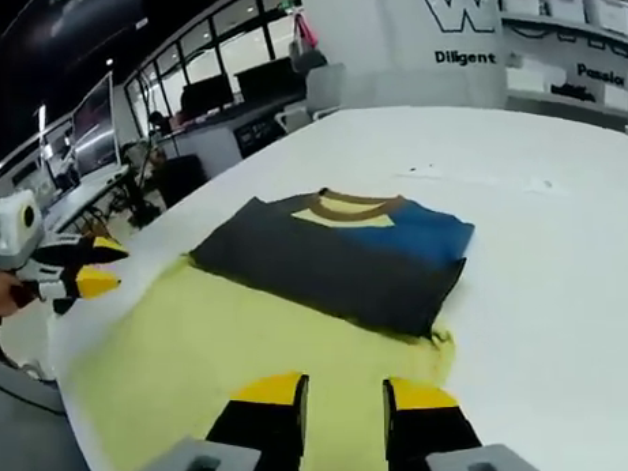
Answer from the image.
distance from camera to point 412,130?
About 0.66 meters
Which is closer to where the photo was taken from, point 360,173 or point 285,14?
Point 360,173
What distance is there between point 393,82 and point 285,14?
About 2.89 meters
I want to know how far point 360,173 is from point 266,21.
About 3.72 meters
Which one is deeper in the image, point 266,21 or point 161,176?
Point 266,21
